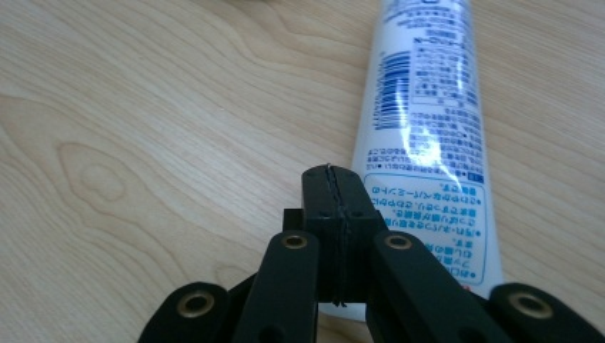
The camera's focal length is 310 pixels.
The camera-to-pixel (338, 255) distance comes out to 0.080m.
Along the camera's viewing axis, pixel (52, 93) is 0.157m out.
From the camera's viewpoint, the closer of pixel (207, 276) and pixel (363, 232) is pixel (363, 232).
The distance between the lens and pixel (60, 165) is 0.139m.
